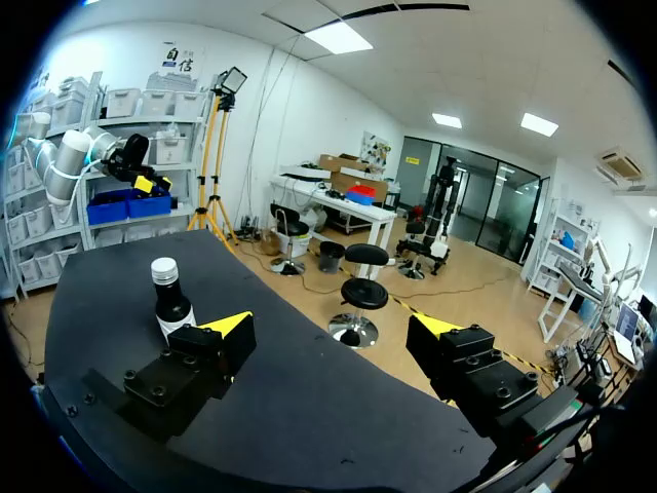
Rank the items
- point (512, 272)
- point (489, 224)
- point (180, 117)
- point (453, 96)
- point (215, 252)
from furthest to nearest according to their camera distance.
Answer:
point (489, 224), point (512, 272), point (453, 96), point (180, 117), point (215, 252)

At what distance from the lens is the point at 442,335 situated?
0.07m

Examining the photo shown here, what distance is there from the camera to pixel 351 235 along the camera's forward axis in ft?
11.06

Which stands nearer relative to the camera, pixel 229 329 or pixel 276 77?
pixel 229 329

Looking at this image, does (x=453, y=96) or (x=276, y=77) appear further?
(x=453, y=96)

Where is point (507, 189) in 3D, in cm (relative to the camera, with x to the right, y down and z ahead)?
(391.8, -125.6, 359.9)

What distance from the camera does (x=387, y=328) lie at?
1.59m

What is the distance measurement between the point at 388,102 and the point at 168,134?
146.89 inches

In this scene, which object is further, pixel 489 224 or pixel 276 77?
pixel 489 224

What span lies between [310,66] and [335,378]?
11.085 feet

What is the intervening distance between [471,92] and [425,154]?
9.192 feet

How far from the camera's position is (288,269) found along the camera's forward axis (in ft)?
6.96

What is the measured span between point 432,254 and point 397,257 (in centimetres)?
53.5

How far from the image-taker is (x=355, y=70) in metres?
2.35

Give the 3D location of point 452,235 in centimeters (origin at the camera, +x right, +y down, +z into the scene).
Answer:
(290.1, -23.3, 475.3)

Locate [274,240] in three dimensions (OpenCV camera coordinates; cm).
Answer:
(-65.6, -4.8, 233.2)

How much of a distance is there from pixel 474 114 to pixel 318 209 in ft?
10.26

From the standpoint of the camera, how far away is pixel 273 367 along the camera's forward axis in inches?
12.88

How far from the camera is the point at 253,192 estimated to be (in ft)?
8.32

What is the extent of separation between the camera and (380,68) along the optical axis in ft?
7.08

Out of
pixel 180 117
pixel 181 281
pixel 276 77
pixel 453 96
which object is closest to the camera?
pixel 181 281

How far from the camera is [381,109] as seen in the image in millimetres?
3815

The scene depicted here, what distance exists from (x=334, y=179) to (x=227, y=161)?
150.3 cm
